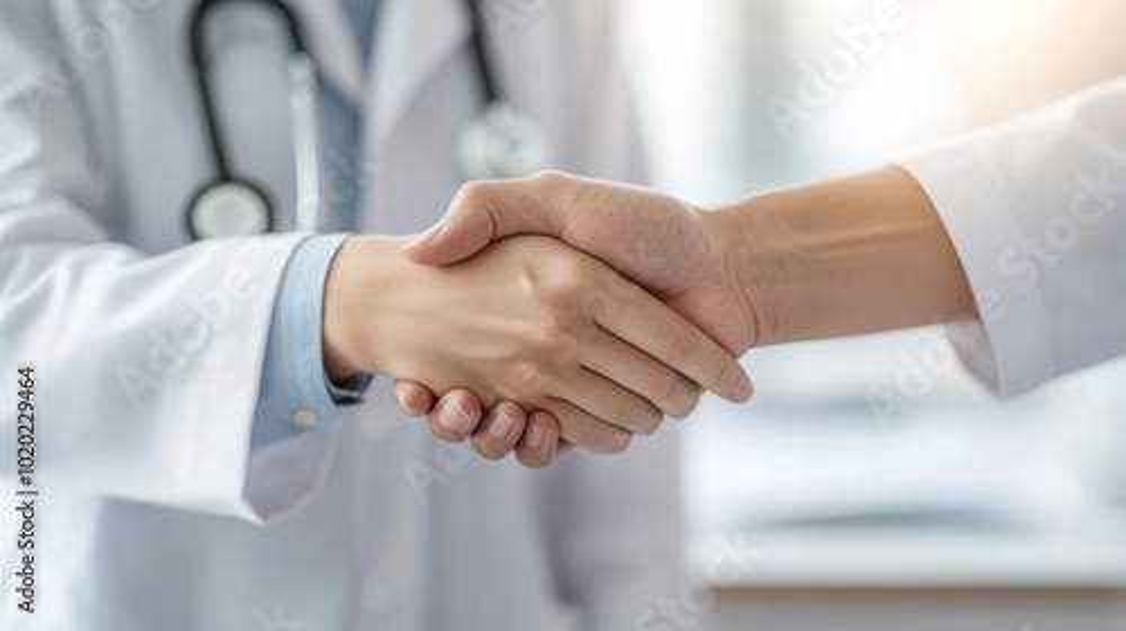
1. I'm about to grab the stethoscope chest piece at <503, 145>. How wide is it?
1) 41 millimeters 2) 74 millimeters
1
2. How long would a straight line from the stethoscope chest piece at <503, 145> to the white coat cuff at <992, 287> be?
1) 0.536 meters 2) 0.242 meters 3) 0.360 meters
2
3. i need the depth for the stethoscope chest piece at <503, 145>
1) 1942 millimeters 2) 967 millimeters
2
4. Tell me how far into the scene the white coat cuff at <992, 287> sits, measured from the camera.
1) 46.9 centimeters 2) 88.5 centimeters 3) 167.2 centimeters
2
